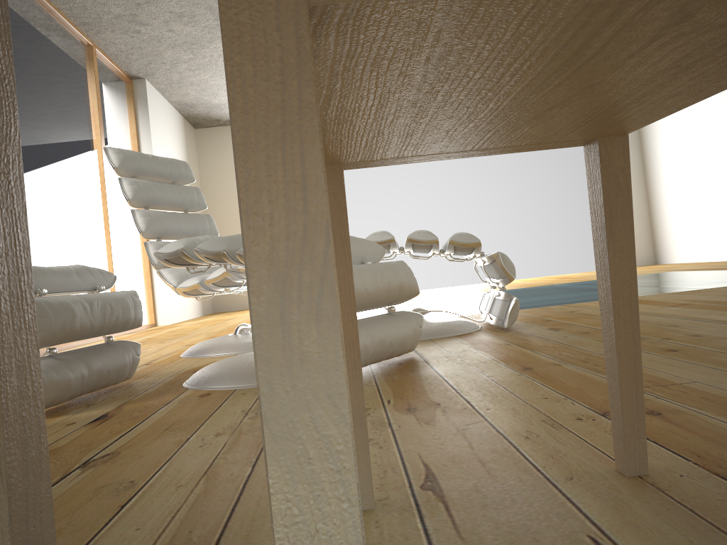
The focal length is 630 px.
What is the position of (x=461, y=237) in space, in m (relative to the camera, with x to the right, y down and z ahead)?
(0.37, -0.06, 2.38)

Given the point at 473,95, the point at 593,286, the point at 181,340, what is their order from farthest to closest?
the point at 593,286, the point at 181,340, the point at 473,95

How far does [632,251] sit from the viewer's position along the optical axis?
71 centimetres

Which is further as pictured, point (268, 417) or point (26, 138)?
point (26, 138)

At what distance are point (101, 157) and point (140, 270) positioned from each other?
3.95ft

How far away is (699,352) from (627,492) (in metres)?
0.95

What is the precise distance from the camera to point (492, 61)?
1.29 ft

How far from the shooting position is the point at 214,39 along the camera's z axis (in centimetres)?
546

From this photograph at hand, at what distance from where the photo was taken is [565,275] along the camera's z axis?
793cm

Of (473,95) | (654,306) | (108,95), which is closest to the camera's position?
(473,95)

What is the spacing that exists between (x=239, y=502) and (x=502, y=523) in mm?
331

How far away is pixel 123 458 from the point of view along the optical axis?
3.52 ft

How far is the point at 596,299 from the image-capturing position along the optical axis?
343cm

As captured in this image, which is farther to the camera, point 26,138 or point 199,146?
point 199,146

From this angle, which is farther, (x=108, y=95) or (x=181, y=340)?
(x=108, y=95)

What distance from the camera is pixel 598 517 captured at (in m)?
0.62

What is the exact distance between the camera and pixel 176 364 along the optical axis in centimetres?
247

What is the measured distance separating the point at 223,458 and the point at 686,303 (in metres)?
2.33

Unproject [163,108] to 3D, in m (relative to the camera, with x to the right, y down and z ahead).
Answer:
(-2.16, -1.57, 6.81)

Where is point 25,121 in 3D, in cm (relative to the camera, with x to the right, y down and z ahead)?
(-213, -83, 396)

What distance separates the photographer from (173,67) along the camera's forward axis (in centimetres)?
603

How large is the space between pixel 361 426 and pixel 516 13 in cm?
50

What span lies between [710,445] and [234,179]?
312 inches
